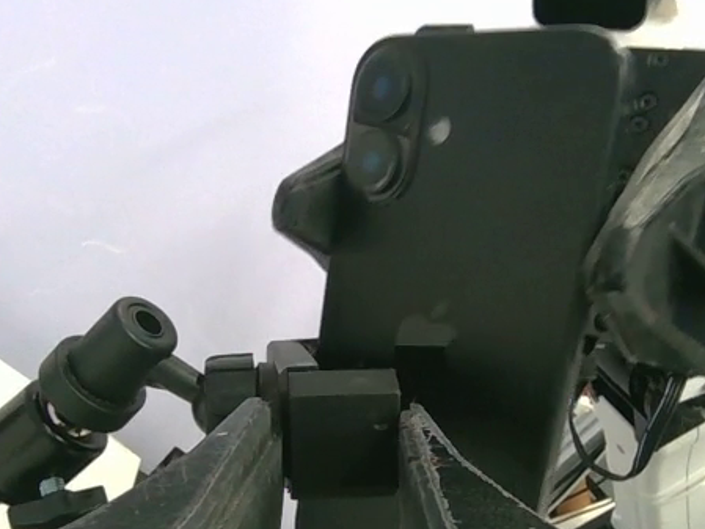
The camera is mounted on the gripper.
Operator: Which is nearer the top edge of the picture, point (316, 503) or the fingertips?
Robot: The fingertips.
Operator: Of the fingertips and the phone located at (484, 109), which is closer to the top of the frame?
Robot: The phone located at (484, 109).
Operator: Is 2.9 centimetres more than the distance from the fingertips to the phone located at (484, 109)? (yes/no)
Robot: No.
